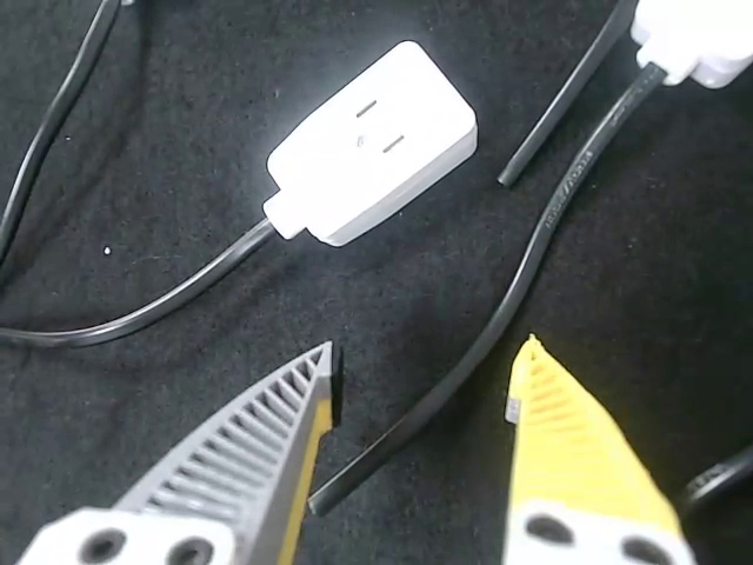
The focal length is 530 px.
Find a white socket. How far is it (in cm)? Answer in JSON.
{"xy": [371, 143], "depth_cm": 13.2}
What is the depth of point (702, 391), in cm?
12.3
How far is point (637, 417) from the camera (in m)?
0.13
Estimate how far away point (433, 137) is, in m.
0.13
